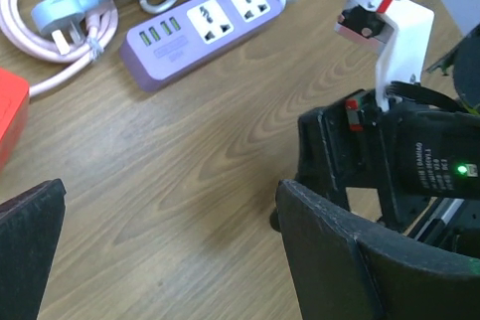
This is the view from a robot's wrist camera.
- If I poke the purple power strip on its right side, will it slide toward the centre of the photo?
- no
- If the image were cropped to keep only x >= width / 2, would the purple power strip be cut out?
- yes
